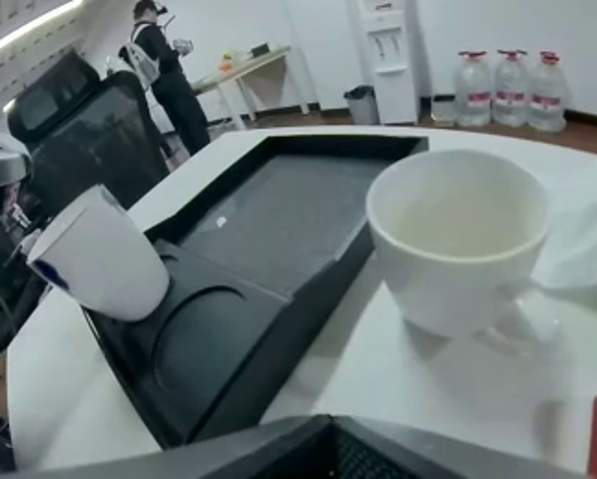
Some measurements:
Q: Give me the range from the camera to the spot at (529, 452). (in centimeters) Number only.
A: 8.0
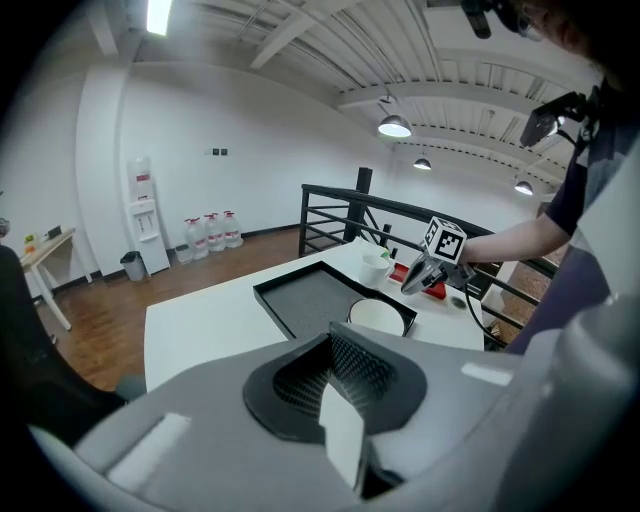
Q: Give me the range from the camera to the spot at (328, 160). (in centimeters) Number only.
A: 284.2
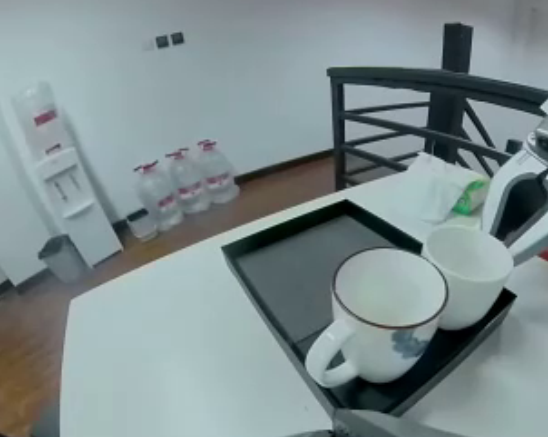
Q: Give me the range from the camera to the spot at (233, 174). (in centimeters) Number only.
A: 263.9
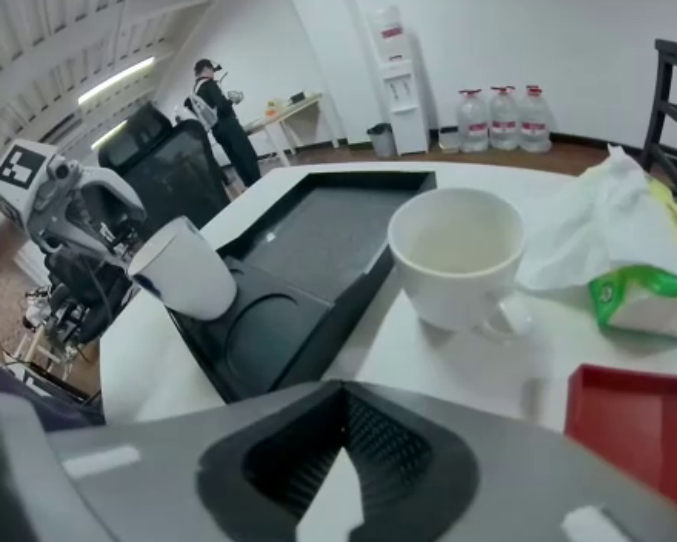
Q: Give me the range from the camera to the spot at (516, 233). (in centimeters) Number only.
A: 11.7
